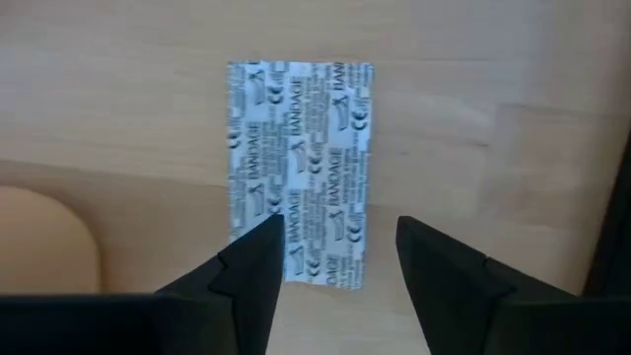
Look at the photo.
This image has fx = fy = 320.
point 477,159 vs point 482,257 nearer - Point 482,257
depth separation point 469,314 to the flat bandage sachet @ 299,173 - 63 millimeters
depth at point 240,45 - 121 millimeters
point 477,159 ↔ point 56,248 distance - 175 millimeters
